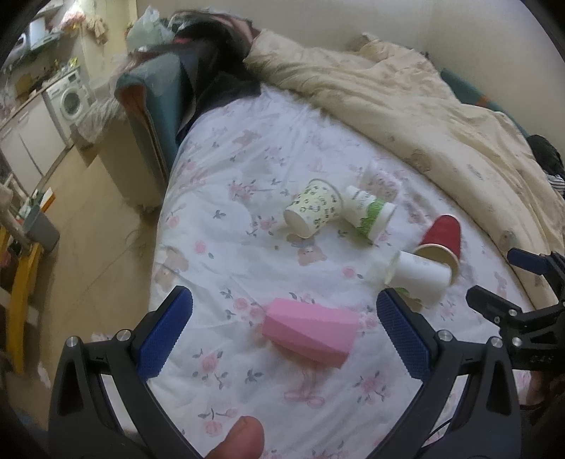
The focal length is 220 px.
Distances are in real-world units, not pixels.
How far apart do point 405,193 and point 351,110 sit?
27.3 cm

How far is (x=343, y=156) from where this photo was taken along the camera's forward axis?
45.8 centimetres

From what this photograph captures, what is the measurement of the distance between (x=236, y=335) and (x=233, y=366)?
4.0 cm

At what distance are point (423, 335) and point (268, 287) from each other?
230 millimetres

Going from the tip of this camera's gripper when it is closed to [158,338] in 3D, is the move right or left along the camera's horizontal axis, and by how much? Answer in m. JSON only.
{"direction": "left", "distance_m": 0.052}

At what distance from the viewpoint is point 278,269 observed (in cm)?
29.5

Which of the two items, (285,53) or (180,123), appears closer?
(180,123)

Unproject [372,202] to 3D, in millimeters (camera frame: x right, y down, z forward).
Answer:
(132, -35, 306)

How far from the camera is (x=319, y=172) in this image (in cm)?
41.6

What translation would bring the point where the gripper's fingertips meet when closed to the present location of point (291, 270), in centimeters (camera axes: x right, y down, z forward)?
(1.1, 2.6, 16.6)

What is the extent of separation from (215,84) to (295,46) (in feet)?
1.629

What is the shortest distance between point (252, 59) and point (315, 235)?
84.1cm

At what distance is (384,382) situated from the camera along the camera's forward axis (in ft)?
0.678

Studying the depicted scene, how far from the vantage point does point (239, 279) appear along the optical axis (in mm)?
281

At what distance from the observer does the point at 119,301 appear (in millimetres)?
670

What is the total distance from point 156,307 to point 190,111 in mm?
420

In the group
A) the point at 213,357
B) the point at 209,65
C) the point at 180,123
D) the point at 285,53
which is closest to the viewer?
the point at 213,357

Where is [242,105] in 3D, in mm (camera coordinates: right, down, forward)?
(-121, -349, 552)

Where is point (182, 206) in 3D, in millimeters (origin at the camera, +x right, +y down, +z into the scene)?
(-161, -32, 320)

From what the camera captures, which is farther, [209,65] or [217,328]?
[209,65]

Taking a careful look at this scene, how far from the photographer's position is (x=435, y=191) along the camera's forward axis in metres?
0.404

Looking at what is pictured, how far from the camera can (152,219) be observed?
889 millimetres

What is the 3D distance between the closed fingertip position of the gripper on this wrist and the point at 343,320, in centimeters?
11.2

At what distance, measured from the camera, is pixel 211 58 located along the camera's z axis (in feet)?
1.931

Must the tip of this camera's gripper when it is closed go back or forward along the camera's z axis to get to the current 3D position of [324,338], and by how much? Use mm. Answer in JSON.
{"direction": "forward", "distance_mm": 63}

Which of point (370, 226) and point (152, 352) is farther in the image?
point (370, 226)

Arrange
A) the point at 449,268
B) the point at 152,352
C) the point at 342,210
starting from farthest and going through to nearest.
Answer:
1. the point at 342,210
2. the point at 449,268
3. the point at 152,352
